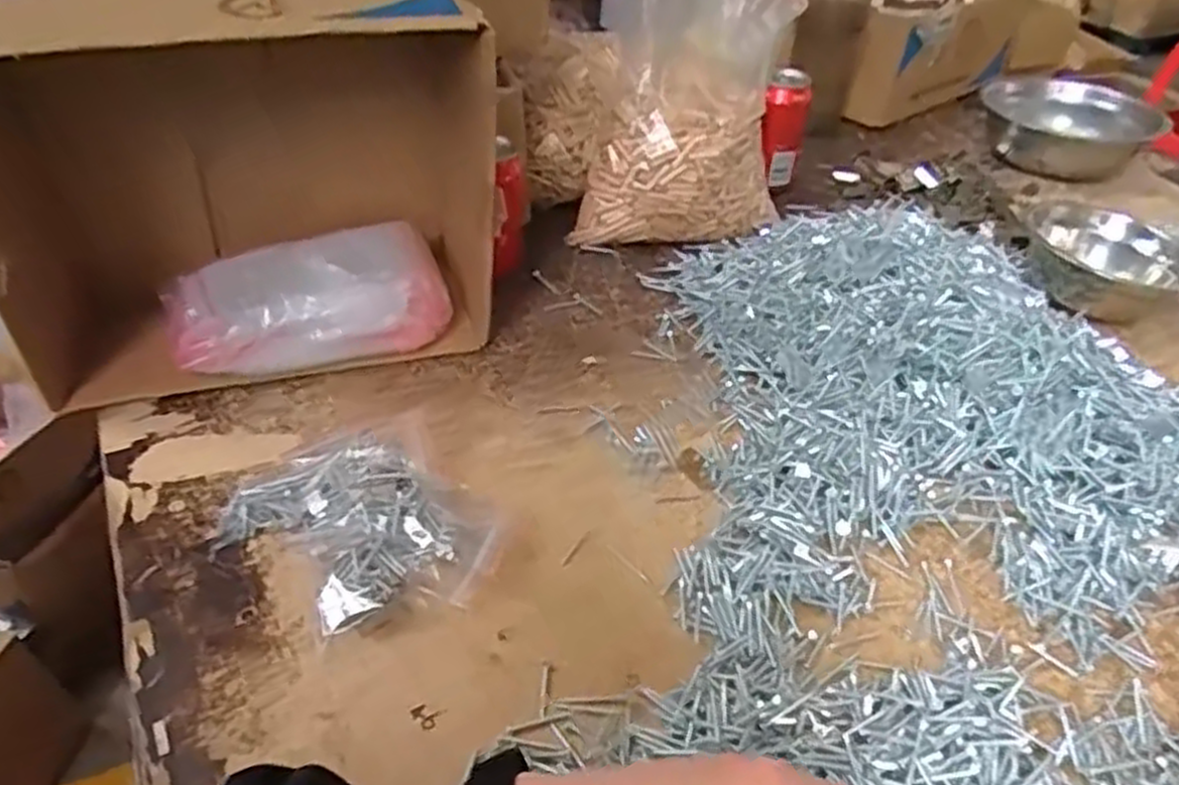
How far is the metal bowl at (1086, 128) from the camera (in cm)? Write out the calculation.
Opposite edges: (985, 126), (1169, 126)
Physical size: about 22.7 cm
Apparent size = 1169 - 985 = 184 px
Focal length: about 810 px
Depth = focal length * physical size / apparent size = 810 * 22.7 / 184 = 99.9 cm
